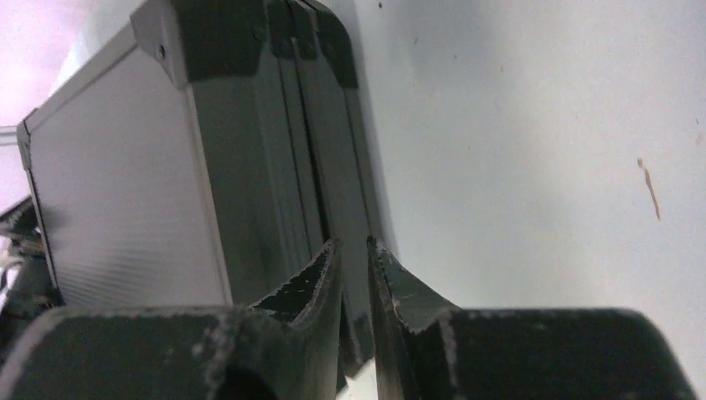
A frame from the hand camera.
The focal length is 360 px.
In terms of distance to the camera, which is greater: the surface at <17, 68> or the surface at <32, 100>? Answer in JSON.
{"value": "surface at <32, 100>"}
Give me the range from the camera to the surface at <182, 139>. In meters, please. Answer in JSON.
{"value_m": 0.146}
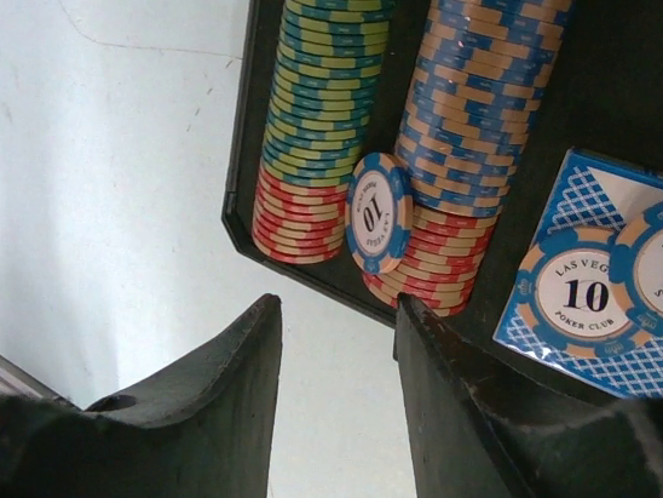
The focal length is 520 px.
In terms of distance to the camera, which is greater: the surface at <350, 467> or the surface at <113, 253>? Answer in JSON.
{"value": "surface at <113, 253>"}
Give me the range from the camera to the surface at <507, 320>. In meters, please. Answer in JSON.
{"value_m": 0.164}
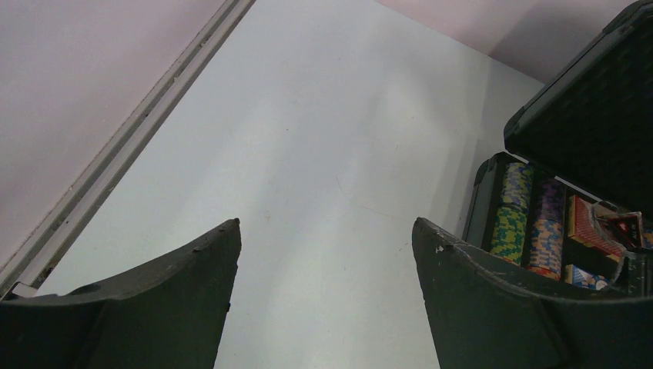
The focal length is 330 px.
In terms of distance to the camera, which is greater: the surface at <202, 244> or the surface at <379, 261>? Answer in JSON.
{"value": "surface at <379, 261>"}
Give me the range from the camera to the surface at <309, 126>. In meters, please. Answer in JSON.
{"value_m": 0.464}
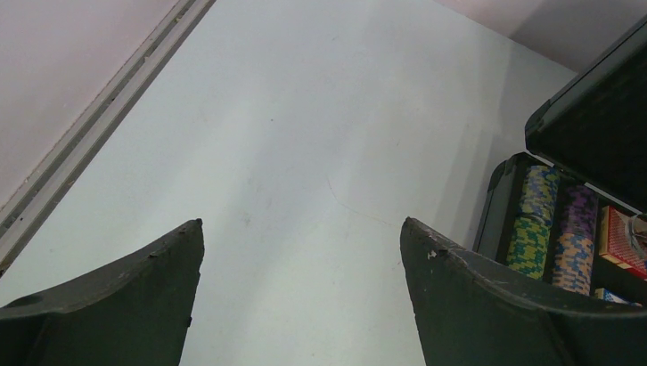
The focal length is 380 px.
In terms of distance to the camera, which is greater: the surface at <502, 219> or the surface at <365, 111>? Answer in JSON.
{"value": "surface at <365, 111>"}
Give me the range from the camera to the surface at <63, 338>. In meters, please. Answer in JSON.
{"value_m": 0.061}
